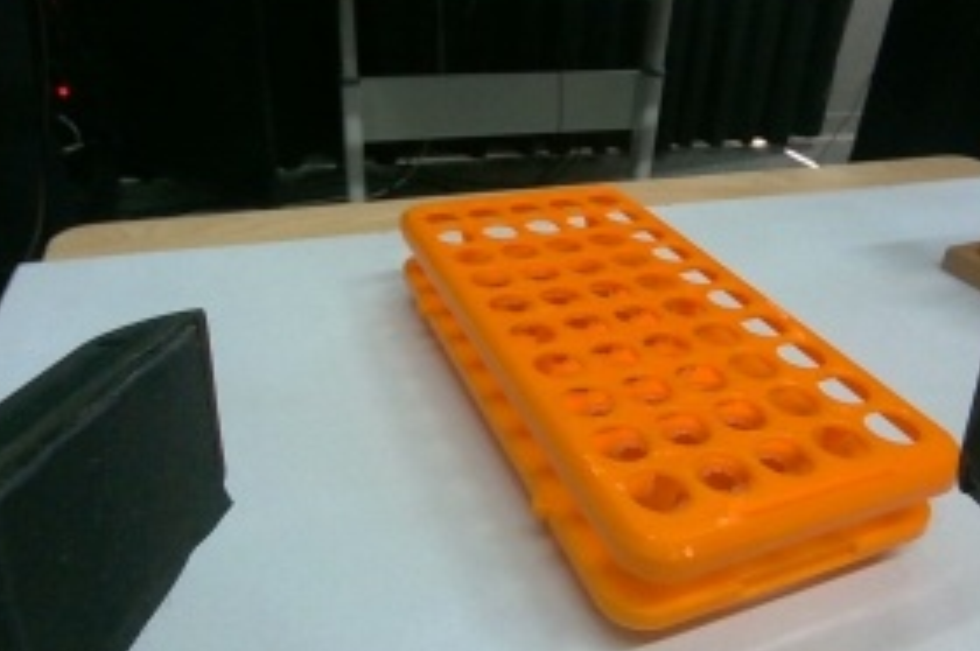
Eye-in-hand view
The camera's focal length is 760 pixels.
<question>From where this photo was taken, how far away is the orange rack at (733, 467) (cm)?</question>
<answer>The camera is 23.2 cm from the orange rack at (733, 467).</answer>
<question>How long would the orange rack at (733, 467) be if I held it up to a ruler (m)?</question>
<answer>I make the orange rack at (733, 467) about 0.218 m.</answer>
